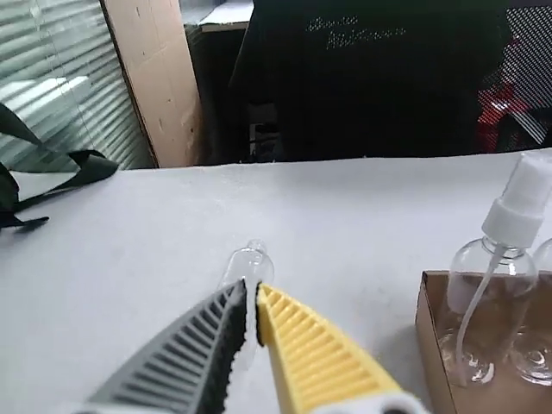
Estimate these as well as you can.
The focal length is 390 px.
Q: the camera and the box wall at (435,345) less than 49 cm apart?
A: yep
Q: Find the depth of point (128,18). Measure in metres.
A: about 0.932 m
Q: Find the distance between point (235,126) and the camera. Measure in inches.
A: about 67.5 in
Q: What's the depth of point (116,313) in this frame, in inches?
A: about 12.7 in
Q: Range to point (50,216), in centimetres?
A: about 45.2 cm
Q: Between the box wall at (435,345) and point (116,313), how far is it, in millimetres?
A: about 243 mm
